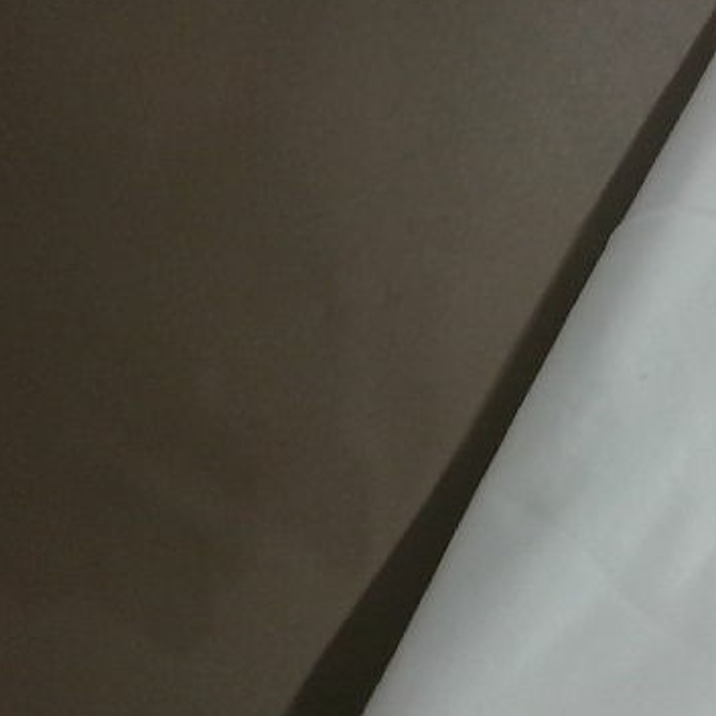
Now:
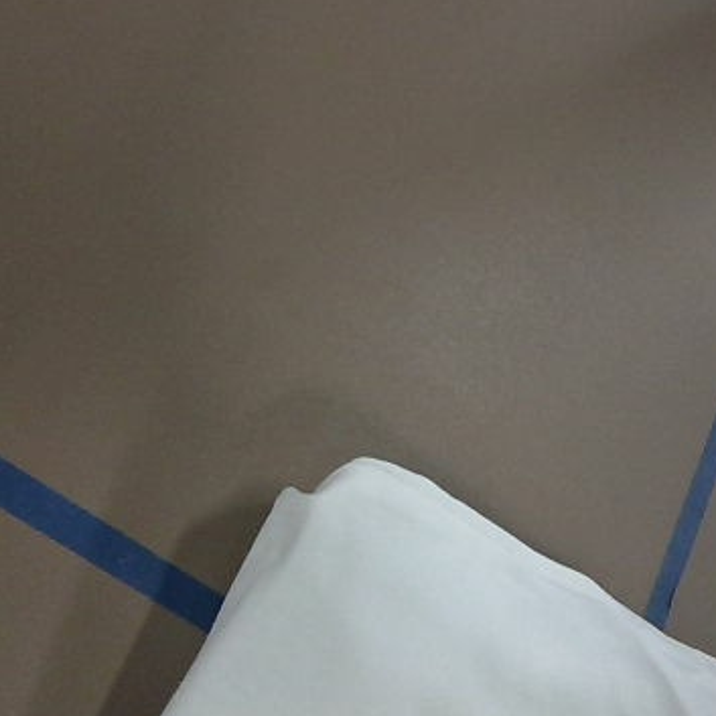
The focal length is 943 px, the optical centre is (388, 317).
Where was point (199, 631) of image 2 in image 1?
out of view
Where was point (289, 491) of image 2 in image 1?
out of view
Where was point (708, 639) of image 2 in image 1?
out of view
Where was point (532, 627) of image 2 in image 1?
out of view
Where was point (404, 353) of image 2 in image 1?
out of view
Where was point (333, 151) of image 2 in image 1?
out of view
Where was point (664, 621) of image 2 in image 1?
out of view
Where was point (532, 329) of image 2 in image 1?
out of view
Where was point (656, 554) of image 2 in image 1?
out of view
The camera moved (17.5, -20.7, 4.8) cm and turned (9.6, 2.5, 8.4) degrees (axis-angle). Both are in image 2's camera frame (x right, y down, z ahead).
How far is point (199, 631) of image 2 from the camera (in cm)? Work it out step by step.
Match in image 1: out of view, so can't triangulate
Depth by eye ≈ 24.8 cm
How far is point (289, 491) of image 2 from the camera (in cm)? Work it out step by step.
Match in image 1: out of view, so can't triangulate
Depth by eye ≈ 26.3 cm
